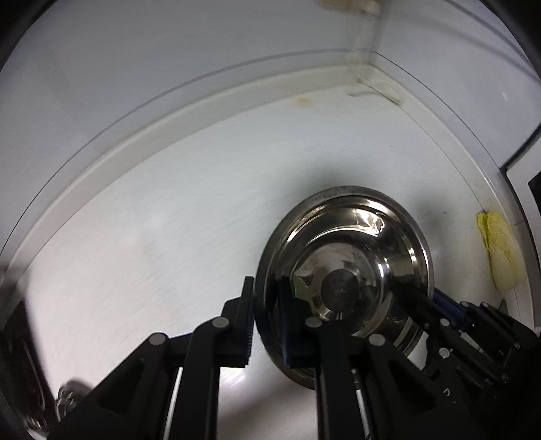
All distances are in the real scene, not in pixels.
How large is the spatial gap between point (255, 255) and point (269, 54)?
0.291 meters

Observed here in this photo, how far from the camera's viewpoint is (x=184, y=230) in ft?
0.745

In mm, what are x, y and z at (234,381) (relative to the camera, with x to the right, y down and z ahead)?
(-33, 155, 167)

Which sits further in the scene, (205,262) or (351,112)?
(351,112)

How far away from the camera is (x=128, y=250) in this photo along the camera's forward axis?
0.217 metres

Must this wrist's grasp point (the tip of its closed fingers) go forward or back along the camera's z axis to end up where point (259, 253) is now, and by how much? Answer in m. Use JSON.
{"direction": "forward", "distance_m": 0.086}

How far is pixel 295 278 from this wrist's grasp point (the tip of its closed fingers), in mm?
24

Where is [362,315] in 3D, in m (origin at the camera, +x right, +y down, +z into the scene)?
(0.072, 0.066, 0.135)

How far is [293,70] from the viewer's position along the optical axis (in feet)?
0.903

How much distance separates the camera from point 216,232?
22.6 cm

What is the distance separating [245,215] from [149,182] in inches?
5.99

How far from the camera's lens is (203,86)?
234mm

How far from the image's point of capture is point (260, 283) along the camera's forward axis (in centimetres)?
11.1

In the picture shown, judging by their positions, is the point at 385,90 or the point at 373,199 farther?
the point at 385,90

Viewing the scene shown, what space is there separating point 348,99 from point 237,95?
215mm

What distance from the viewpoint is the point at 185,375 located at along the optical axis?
49 millimetres

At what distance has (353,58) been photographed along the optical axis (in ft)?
0.940

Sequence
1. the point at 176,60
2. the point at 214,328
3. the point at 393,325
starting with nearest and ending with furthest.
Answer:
the point at 214,328, the point at 393,325, the point at 176,60

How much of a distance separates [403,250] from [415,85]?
379mm

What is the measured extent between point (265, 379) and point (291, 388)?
2.9 centimetres

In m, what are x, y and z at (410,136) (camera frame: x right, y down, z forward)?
(0.268, -0.171, 0.292)

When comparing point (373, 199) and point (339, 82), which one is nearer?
point (373, 199)

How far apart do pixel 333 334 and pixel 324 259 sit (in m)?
0.079

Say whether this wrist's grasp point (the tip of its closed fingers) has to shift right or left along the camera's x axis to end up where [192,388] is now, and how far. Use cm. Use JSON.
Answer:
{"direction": "left", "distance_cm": 2.2}

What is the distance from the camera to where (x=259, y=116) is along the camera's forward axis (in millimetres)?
297

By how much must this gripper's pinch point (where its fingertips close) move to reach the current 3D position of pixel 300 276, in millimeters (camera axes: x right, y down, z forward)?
(23, -1, 13)

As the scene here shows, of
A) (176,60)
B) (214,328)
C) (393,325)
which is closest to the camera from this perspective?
(214,328)
